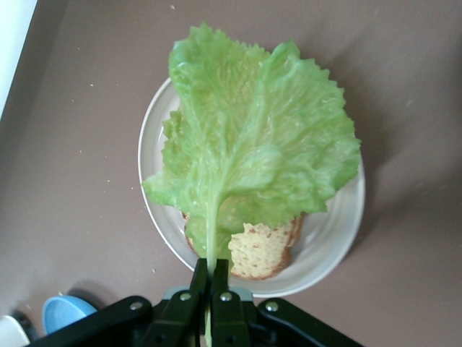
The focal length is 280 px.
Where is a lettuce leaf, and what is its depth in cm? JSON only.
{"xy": [262, 144], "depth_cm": 15.0}
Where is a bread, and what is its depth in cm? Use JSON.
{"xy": [260, 249], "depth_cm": 21.8}
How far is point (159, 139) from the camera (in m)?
0.263
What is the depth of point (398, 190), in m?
0.187
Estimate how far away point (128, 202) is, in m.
0.332
